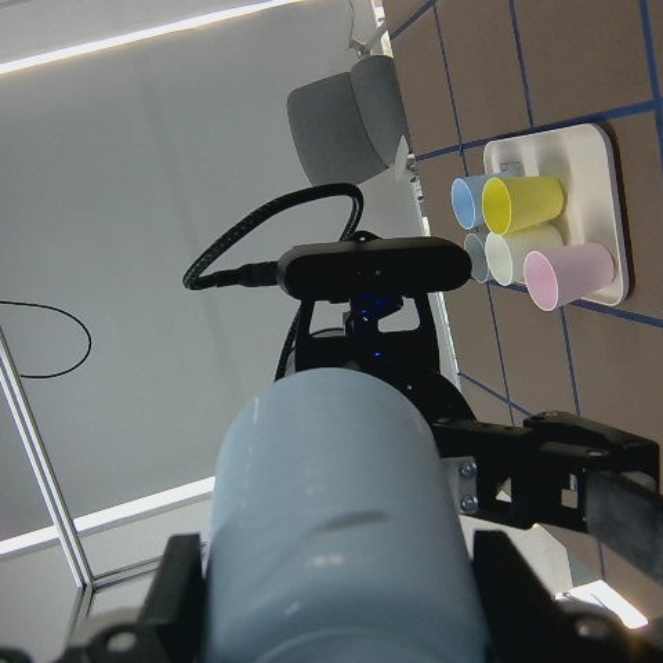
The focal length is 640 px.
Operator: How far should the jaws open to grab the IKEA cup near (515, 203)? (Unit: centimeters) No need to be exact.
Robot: My estimate is 7 centimeters.
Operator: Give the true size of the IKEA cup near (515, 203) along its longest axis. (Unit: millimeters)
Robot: 103 millimeters, roughly.
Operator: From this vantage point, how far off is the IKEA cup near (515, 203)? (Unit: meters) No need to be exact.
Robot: Depth: 0.83 meters.
